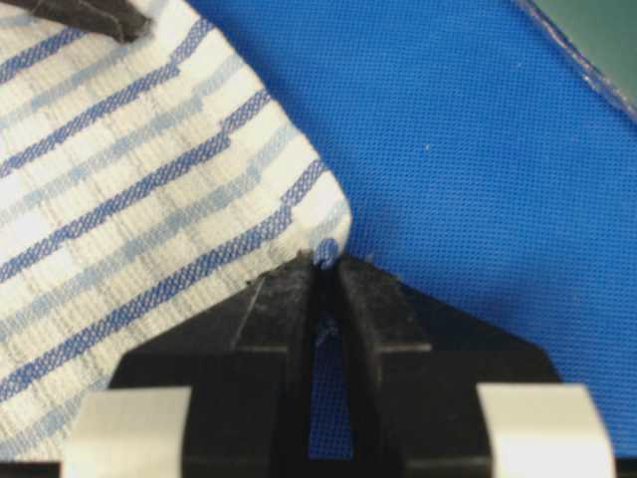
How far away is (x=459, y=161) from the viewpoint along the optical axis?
17.9 cm

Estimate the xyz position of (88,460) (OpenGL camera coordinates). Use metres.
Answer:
(-0.027, -0.025, -0.077)

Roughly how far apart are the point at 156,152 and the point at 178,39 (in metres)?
0.029

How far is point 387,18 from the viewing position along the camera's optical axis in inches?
7.44

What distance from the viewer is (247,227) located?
6.00 inches

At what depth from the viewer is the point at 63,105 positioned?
159 mm

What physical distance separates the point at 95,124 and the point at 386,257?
0.266ft

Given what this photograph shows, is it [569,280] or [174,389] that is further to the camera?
[569,280]

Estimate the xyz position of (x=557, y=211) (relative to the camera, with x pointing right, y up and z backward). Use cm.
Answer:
(6.6, 1.0, -17.5)

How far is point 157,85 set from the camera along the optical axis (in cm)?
16.0

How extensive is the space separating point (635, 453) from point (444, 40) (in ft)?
0.457

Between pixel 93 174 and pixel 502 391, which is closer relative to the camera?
pixel 502 391

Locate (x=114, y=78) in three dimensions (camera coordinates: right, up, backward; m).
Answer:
(-0.049, 0.042, -0.160)

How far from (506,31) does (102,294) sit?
5.25 inches

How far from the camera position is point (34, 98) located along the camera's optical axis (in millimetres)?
159

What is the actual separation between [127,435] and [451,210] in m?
0.118

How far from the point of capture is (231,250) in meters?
0.152

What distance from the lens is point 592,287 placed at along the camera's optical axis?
0.557 feet

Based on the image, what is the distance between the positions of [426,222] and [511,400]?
93 mm

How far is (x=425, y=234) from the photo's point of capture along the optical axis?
6.85 inches

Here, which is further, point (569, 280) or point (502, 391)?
point (569, 280)
